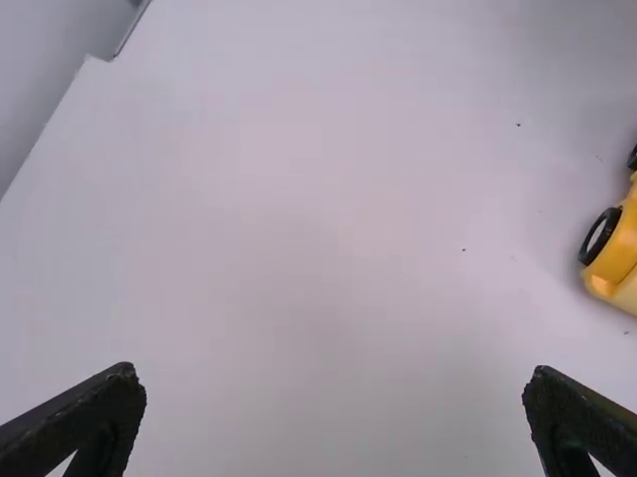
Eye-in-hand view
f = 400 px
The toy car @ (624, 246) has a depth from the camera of 147 mm.
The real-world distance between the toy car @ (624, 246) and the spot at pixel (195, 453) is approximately 226 mm.
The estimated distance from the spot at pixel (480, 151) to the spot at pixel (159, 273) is 201 mm.
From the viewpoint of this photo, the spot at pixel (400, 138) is 220 mm away.
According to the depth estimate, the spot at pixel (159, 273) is 249 mm from the camera.
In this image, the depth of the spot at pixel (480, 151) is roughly 205 mm.
